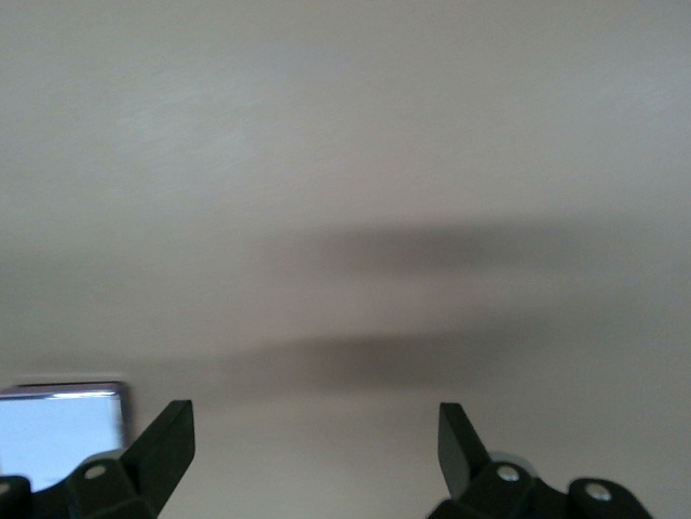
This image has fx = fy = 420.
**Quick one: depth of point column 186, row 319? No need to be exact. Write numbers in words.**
Twenty-six centimetres.

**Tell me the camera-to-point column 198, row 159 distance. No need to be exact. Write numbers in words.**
Twenty-five centimetres.

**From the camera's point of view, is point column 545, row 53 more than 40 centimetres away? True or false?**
False.

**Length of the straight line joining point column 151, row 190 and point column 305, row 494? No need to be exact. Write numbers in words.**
Twenty-two centimetres.

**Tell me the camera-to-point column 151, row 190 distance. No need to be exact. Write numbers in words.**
Twenty-five centimetres.

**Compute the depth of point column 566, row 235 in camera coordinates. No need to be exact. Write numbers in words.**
Twenty-six centimetres.

